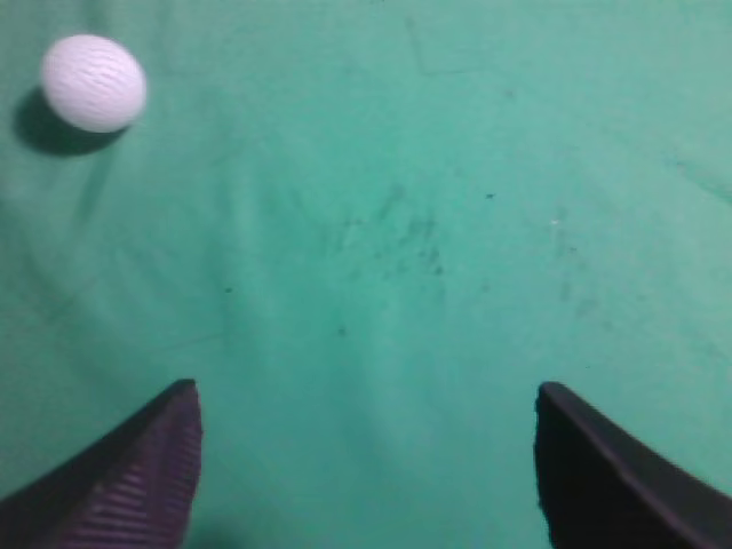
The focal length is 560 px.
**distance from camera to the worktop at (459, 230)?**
0.261 metres

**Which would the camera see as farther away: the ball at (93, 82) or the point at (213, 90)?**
the point at (213, 90)

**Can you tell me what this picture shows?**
A pale, round ball-like object rests on a green, slightly creased and marked surface, with two dark gripper fingers at the bottom edge.

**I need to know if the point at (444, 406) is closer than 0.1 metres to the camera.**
no

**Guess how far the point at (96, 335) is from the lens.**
0.244 metres

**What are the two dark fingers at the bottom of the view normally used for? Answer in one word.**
Gripping

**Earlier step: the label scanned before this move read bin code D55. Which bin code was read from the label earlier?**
The bin code read earlier was D55.

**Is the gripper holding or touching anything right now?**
No, there is nothing between its fingers.

